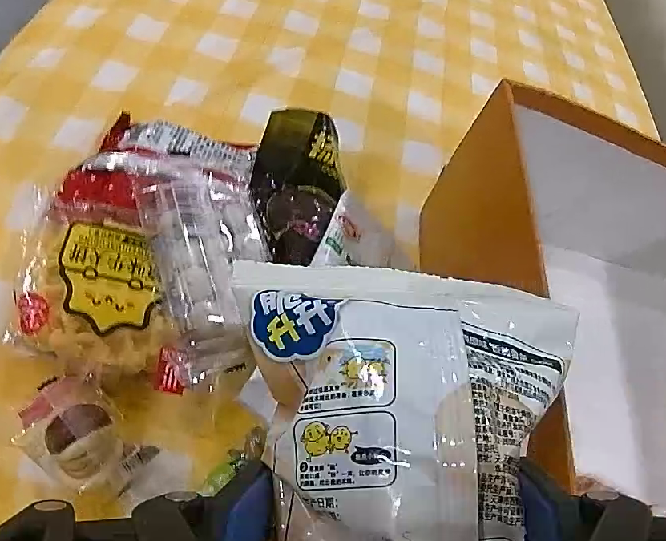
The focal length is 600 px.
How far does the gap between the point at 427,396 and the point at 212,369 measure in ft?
0.485

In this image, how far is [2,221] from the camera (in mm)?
288

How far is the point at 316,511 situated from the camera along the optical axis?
127mm

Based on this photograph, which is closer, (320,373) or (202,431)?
(320,373)

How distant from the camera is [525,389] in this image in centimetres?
13.6

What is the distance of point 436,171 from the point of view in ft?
1.307

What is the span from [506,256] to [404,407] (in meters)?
0.131

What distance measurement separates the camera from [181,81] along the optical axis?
15.05 inches

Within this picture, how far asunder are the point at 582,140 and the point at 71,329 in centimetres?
27.9

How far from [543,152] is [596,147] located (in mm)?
31

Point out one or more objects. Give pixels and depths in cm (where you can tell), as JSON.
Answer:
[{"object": "white snack bag", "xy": [402, 426], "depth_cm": 12.7}, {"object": "clear candy pack", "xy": [195, 248]}, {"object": "orange box", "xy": [474, 194], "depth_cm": 28.7}, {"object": "yellow puffed-snack bag", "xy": [90, 291], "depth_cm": 24.9}, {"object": "black packet", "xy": [300, 179], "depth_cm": 31.7}, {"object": "small cake pack", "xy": [82, 441], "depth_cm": 21.0}]

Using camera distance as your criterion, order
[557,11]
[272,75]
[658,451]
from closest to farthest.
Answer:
[658,451] < [272,75] < [557,11]

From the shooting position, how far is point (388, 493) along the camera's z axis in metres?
0.122

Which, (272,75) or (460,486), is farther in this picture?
(272,75)

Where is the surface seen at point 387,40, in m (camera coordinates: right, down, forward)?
(0.042, -0.194, 0.476)

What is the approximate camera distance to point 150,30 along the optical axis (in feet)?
1.331

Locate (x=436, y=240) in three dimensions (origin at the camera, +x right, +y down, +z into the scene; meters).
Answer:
(0.057, -0.017, 0.329)

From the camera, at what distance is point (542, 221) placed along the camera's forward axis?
1.204ft
